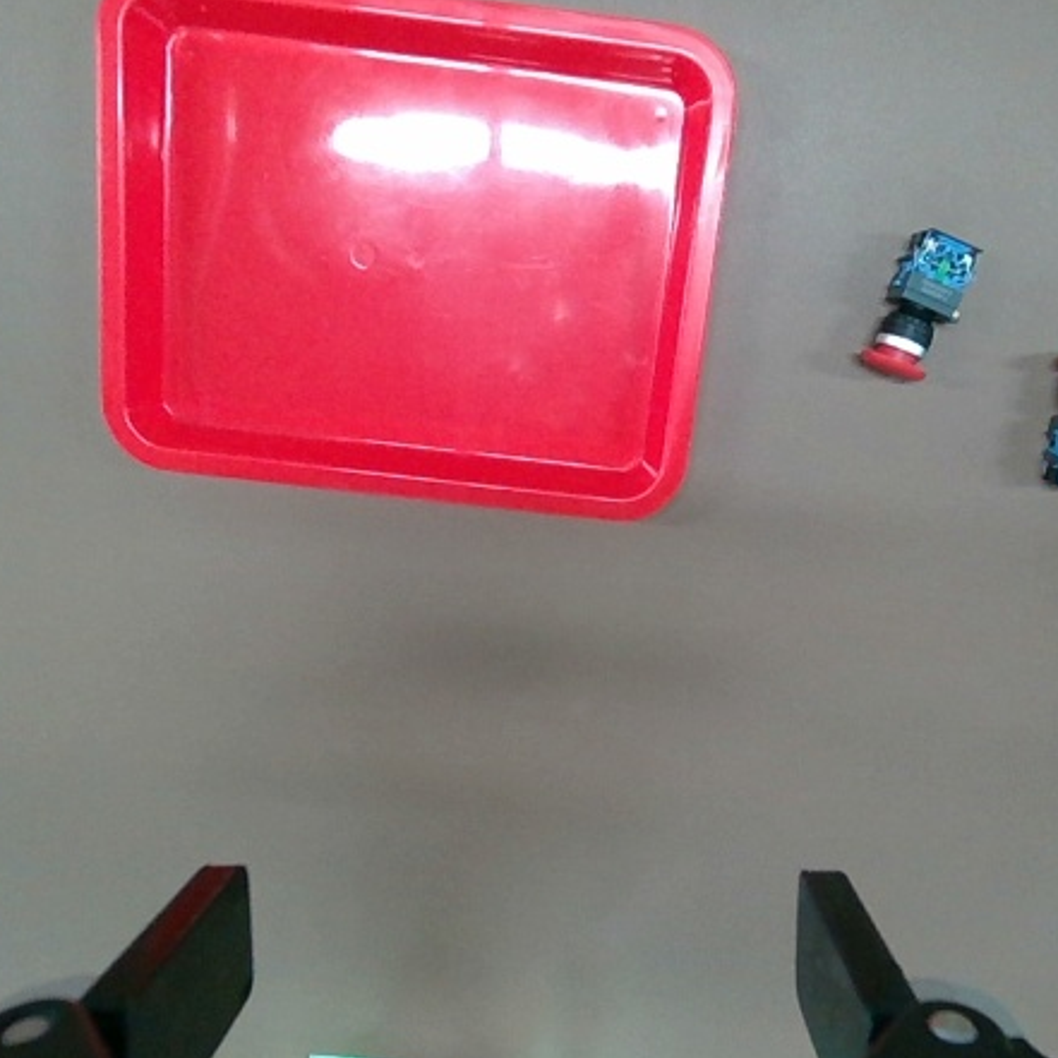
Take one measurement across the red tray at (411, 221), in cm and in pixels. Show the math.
Real size ~ 32.8 cm
Opposite edges: (102, 206), (709, 282)
Size in the image = sqrt((709 - 102)**2 + (282 - 206)**2) = 612 px
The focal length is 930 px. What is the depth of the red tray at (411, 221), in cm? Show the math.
Distance from the camera = focal length * real size / size in the image = 930 * 32.8 / 612 = 49.8 cm
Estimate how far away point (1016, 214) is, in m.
0.524
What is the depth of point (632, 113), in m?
0.508
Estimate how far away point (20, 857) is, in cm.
62.2
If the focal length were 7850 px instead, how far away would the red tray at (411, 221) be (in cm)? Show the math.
Distance from the camera = focal length * real size / size in the image = 7850 * 32.8 / 612 = 420.7 cm
